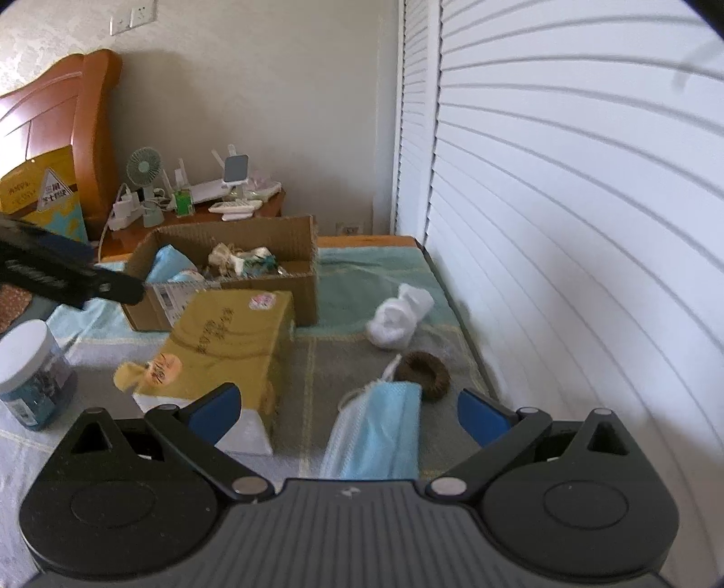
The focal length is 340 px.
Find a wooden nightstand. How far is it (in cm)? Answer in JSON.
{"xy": [119, 244], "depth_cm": 68.8}
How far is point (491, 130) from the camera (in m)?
0.258
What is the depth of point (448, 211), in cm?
40.6
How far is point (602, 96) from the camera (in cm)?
11.5
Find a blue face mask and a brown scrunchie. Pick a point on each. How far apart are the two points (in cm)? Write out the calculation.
Blue face mask: pixel (375, 433), depth ≈ 20.5 cm
Brown scrunchie: pixel (421, 368), depth ≈ 27.5 cm
Gap across the image ≈ 5.2 cm
Depth gap = 27.5 - 20.5 = 7.0 cm
Distance = sqrt(gap across the image^2 + depth gap^2) = sqrt(5.2^2 + 7.0^2) = 8.7 cm
